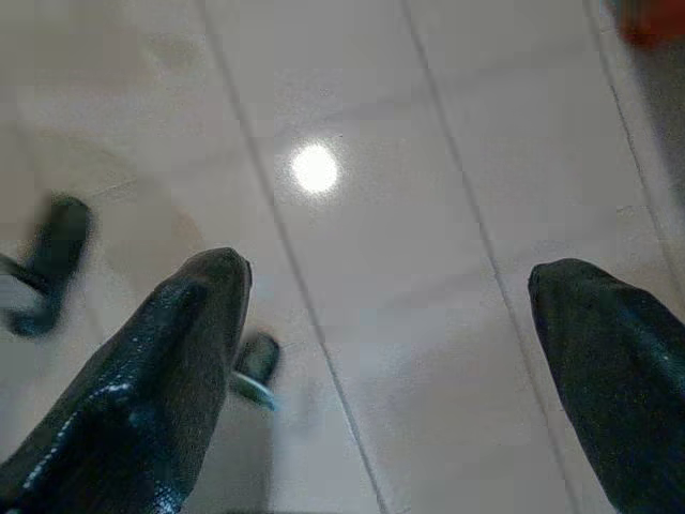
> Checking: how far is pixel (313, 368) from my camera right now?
about 661mm
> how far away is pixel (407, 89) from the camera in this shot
about 690mm
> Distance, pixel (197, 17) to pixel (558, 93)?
about 616mm
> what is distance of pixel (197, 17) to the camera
about 669mm
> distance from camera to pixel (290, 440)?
about 652mm
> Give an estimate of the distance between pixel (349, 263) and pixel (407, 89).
about 290mm
